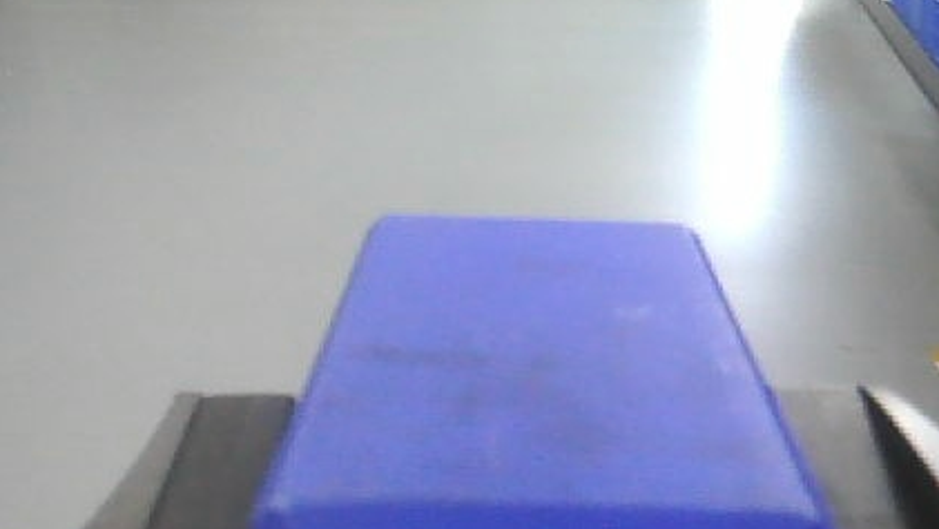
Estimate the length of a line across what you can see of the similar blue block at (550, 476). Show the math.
Real size ≈ 3.9 cm
Opposite edges: (268, 476), (810, 476)
Apparent size = 810 − 268 = 542 px
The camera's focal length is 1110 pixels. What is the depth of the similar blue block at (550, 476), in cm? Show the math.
Distance from the camera = focal length × real size ÷ apparent size = 1110 × 3.9 ÷ 542 = 8.0 cm
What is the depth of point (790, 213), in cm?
208.2
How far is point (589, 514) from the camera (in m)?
0.07
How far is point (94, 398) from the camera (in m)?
1.61
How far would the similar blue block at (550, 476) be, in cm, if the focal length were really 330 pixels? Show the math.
Distance from the camera = focal length × real size ÷ apparent size = 330 × 3.9 ÷ 542 = 2.4 cm
